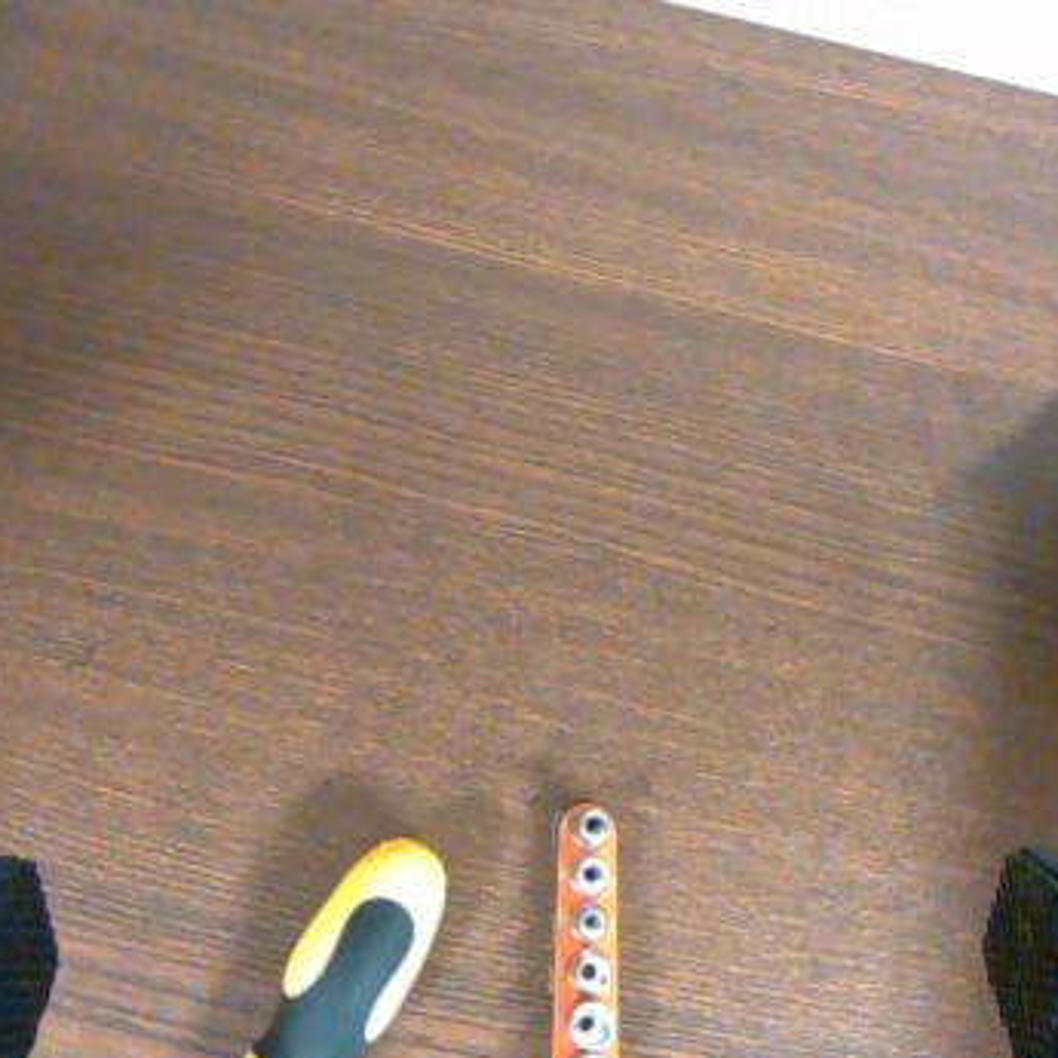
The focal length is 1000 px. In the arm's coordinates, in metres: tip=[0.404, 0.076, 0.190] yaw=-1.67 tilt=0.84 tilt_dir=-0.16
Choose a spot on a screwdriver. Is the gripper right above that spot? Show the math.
Screwdriver: at (372, 933)
Going straight down, the gripper lands at: (470, 934)
Error right in the picture ~ -0.025 m
Error up in the picture ~ 0.000 m
Picture right, in the arm's axes = (cos(yaw), sin(yaw)) = (cos(-1.67), sin(-1.67)) = (-0.099, -0.995)
Picture up, in the arm's axes = (-sin(yaw), cos(yaw)) = (0.995, -0.099)
Move = error right * picture right + error up * picture up = -0.025 * (-0.099, -0.995) + 0.000 * (0.995, -0.099) = (0.002, 0.025) m
Goal = tip + move = (0.404, 0.076) + (0.002, 0.025) = (0.406, 0.101) m
Distance to move = sqrt(0.002**2 + 0.025**2) = 0.025 m
Lined up (within 0.02 m)? 0.025 >= 0.02, so no
